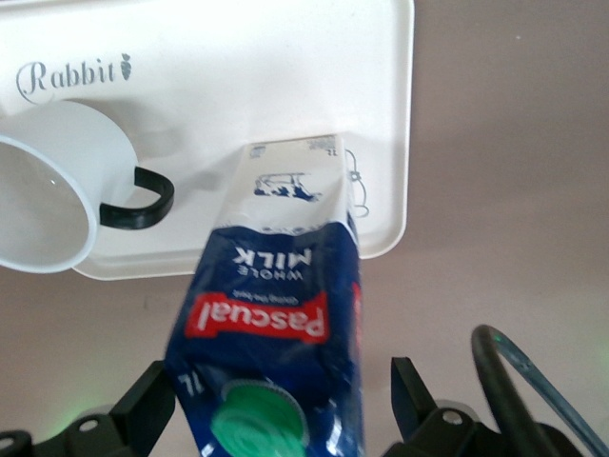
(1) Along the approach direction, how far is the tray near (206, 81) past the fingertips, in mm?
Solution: Still 107 millimeters.
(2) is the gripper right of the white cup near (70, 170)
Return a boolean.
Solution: true
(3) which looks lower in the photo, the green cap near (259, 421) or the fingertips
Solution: The green cap near (259, 421) is lower in the photo.
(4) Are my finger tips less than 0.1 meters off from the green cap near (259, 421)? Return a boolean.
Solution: true
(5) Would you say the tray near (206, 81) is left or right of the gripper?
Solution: I'd say left.
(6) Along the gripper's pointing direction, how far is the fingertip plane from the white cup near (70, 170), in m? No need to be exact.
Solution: Approx. 0.05 meters.
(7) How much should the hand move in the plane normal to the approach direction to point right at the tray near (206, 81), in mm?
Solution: The gripper should go 58 millimeters to the left and 151 millimeters up.
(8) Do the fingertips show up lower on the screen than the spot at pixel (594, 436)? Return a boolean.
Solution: False.
